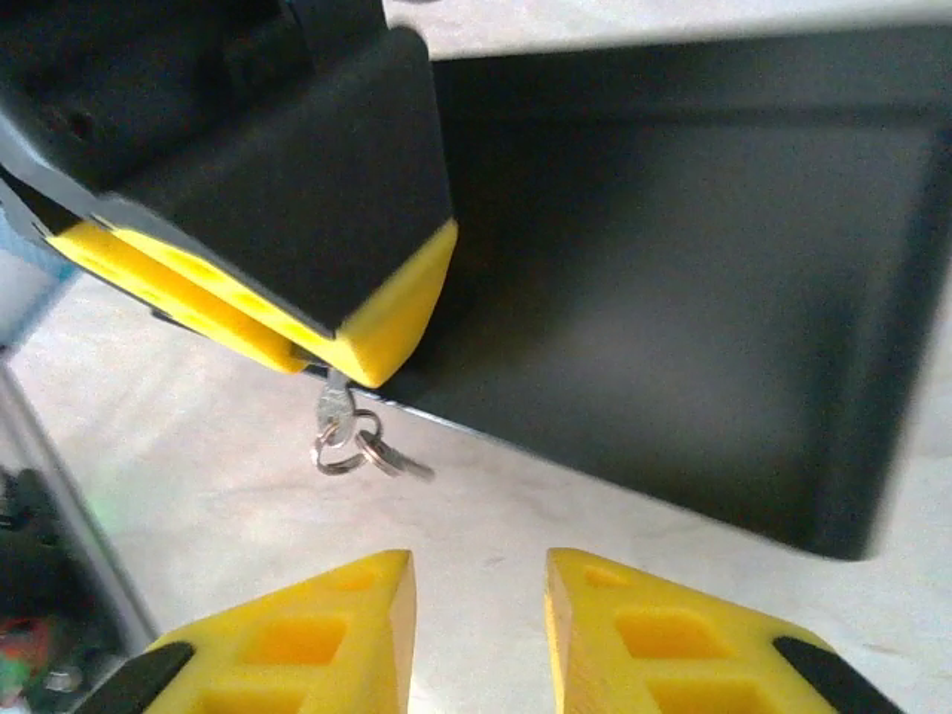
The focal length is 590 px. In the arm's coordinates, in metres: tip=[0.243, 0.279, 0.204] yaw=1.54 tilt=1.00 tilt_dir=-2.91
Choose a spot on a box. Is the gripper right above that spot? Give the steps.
Box: at (670, 298)
Where the gripper would land: (644, 633)
Error right in the picture ≈ 0.036 m
Error up in the picture ≈ 0.050 m
Picture right, in the arm's axes = (cos(yaw), sin(yaw)) = (cos(1.54), sin(1.54)) = (0.031, 1.000)
Picture up, in the arm's axes = (-sin(yaw), cos(yaw)) = (-1.000, 0.031)
Move = error right * picture right + error up * picture up = 0.036 * (0.031, 1.000) + 0.050 * (-1.000, 0.031) = (-0.049, 0.038) m
Goal = tip + move = (0.243, 0.279) + (-0.049, 0.038) = (0.194, 0.317) m
Distance to move = sqrt((-0.049)^2 + 0.038^2) = 0.062 m
Lined up (within 0.02 m)? 0.062 >= 0.02, so no
